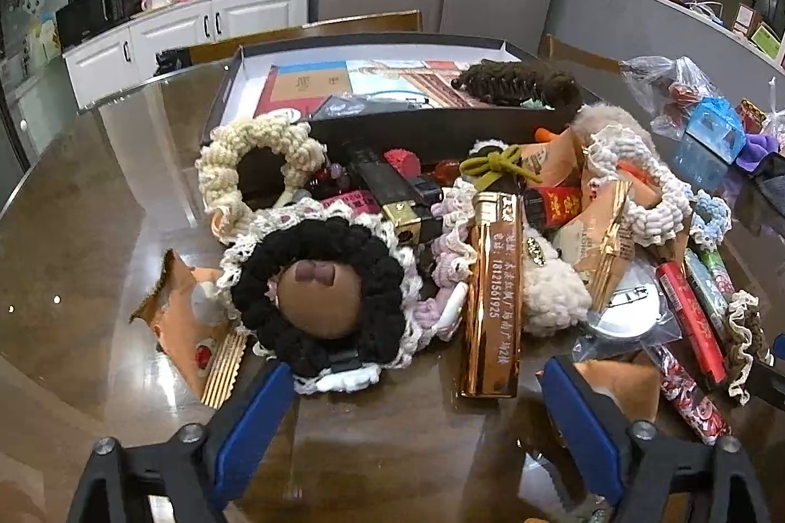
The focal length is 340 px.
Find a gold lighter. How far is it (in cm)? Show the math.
Pixel: (492, 293)
Edges: (468, 294), (522, 297)
Span in pixels = sqrt((522 - 468)^2 + (297 - 294)^2) = 54 px
Physical span: about 2.0 cm
Depth = focal length * physical span / span in pixels = 340 * 2.0 / 54 = 12.6 cm
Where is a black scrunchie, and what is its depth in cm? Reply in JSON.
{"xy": [316, 293], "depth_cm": 11.2}
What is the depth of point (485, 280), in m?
0.123
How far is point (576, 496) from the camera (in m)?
0.100
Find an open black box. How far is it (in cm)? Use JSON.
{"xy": [428, 132], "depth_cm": 18.6}
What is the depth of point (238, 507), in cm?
8.7
